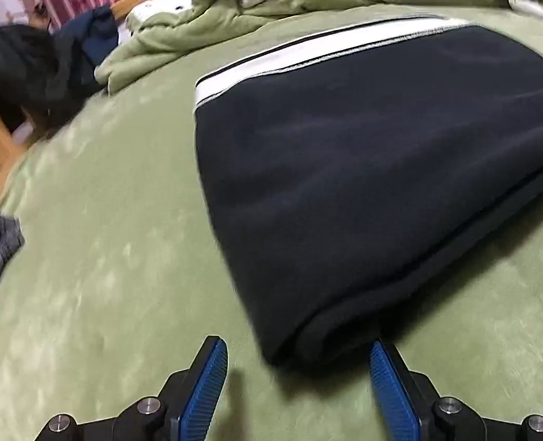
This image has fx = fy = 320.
The spot at (126, 226) lies at roughly 0.256 metres from the camera.
The straight-line distance between the spot at (477, 310) and the spot at (347, 152) is 0.105 metres.
The white striped waistband @ (324, 47) sits 0.273 metres from the camera.
The direct distance between the black pants @ (370, 171) and the green bed cover @ (105, 275) works out to 0.199 metres.
The estimated depth of the black pants @ (370, 171) from the camera is 0.148 metres.
